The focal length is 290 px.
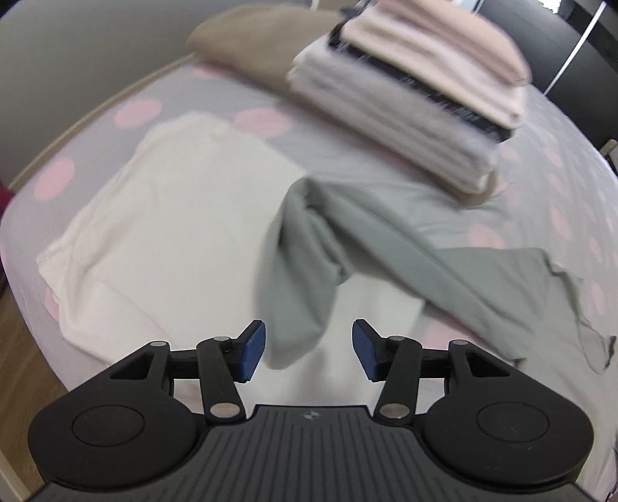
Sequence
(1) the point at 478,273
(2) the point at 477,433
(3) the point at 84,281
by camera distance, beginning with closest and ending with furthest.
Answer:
(2) the point at 477,433, (3) the point at 84,281, (1) the point at 478,273

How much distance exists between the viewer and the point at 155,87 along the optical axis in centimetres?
33.1

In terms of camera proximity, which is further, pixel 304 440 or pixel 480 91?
pixel 480 91

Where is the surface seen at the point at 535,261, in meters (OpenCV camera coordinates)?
(0.325, 0.004, 0.323)

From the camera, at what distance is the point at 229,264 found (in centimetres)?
22.0

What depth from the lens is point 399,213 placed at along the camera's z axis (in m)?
0.30

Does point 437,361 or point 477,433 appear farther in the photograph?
point 437,361

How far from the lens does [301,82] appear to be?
294mm

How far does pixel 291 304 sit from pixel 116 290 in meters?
0.14

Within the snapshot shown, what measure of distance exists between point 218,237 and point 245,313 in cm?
6.6

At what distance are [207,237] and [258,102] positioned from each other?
0.721 feet

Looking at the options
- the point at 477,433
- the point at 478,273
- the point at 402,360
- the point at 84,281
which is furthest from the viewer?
the point at 478,273

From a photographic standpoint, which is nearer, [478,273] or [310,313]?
[310,313]

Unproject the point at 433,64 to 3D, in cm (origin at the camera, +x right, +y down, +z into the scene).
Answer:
(11.7, -18.5, 21.1)

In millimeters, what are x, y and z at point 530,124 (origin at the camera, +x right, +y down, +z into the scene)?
(615, -374, 567)

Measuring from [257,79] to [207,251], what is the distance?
280 mm

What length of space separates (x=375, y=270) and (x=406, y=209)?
102 mm

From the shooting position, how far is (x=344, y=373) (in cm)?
19.8

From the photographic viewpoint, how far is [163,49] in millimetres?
905

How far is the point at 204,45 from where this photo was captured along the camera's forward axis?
0.34m

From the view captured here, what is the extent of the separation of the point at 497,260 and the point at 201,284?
0.33m

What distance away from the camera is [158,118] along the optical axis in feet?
0.99

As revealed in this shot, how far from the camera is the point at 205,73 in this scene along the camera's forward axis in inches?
14.06
